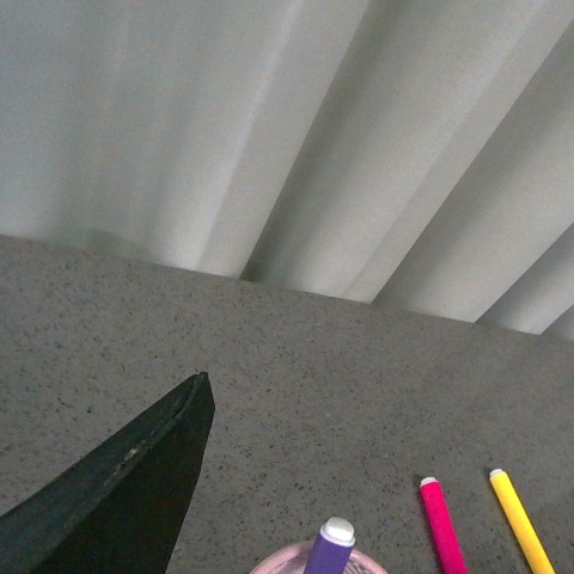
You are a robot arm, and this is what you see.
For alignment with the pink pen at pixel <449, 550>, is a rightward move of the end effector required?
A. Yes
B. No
A.
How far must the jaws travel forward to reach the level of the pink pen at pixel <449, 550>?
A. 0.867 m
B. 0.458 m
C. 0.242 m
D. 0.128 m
D.
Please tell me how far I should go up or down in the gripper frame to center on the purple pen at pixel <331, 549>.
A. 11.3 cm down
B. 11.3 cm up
A.
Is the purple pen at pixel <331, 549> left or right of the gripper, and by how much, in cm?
1.9 cm to the left
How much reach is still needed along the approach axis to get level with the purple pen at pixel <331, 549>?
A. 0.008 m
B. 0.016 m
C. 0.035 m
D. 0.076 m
C.
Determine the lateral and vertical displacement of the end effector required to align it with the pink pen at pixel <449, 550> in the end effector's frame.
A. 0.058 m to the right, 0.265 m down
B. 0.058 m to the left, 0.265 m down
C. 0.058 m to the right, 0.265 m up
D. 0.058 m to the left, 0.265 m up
A.
